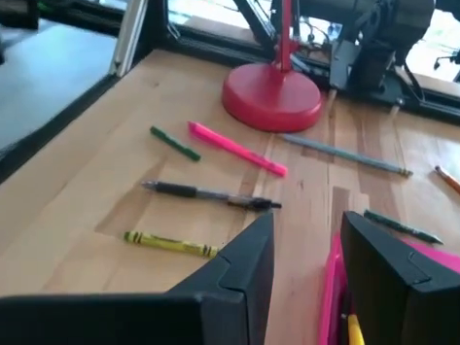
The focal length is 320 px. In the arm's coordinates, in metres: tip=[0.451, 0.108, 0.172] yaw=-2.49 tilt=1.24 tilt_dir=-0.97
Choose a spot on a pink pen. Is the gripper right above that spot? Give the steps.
Pink pen: at (236, 149)
Spot straight below the gripper: below the image
Error right in the image ≈ -0.036 m
Error up in the image ≈ 0.233 m
Image right, in the arm's axes = (cos(yaw), sin(yaw)) = (cos(-2.49), sin(-2.49)) = (-0.795, -0.606)
Image up, in the arm's axes = (-sin(yaw), cos(yaw)) = (0.606, -0.795)
Move = error right × image right + error up × image up = -0.036 × (-0.795, -0.606) + 0.233 × (0.606, -0.795) = (0.170, -0.163) m
New position = tip + move = (0.451, 0.108) + (0.170, -0.163) = (0.621, -0.055) m
Length of the move = √(0.170² + (-0.163)²) = 0.236 m
Lined up (within 0.02 m)? 0.236 ≥ 0.02, so no
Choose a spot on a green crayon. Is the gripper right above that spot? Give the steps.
Green crayon: at (175, 144)
Spot straight below the gripper: below the image
Error right in the image ≈ -0.105 m
Error up in the image ≈ 0.227 m
Image right, in the arm's axes = (cos(yaw), sin(yaw)) = (cos(-2.49), sin(-2.49)) = (-0.795, -0.606)
Image up, in the arm's axes = (-sin(yaw), cos(yaw)) = (0.606, -0.795)
Move = error right × image right + error up × image up = -0.105 × (-0.795, -0.606) + 0.227 × (0.606, -0.795) = (0.221, -0.117) m
New position = tip + move = (0.451, 0.108) + (0.221, -0.117) = (0.672, -0.009) m
Length of the move = √(0.221² + (-0.117)²) = 0.250 m
Lined up (within 0.02 m)? 0.250 ≥ 0.02, so no
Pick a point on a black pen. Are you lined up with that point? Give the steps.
Black pen: at (207, 193)
Spot straight below the gripper: below the image
Error right in the image ≈ -0.057 m
Error up in the image ≈ 0.159 m
Image right, in the arm's axes = (cos(yaw), sin(yaw)) = (cos(-2.49), sin(-2.49)) = (-0.795, -0.606)
Image up, in the arm's axes = (-sin(yaw), cos(yaw)) = (0.606, -0.795)
Move = error right × image right + error up × image up = -0.057 × (-0.795, -0.606) + 0.159 × (0.606, -0.795) = (0.142, -0.092) m
New position = tip + move = (0.451, 0.108) + (0.142, -0.092) = (0.593, 0.016) m
Length of the move = √(0.142² + (-0.092)²) = 0.169 m
Lined up (within 0.02 m)? 0.169 ≥ 0.02, so no
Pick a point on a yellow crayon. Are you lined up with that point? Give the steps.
Yellow crayon: at (168, 244)
Spot straight below the gripper: below the image
Error right in the image ≈ -0.080 m
Error up in the image ≈ 0.098 m
Image right, in the arm's axes = (cos(yaw), sin(yaw)) = (cos(-2.49), sin(-2.49)) = (-0.795, -0.606)
Image up, in the arm's axes = (-sin(yaw), cos(yaw)) = (0.606, -0.795)
Move = error right × image right + error up × image up = -0.080 × (-0.795, -0.606) + 0.098 × (0.606, -0.795) = (0.123, -0.029) m
New position = tip + move = (0.451, 0.108) + (0.123, -0.029) = (0.574, 0.079) m
Length of the move = √(0.123² + (-0.029)²) = 0.126 m
Lined up (within 0.02 m)? 0.126 ≥ 0.02, so no
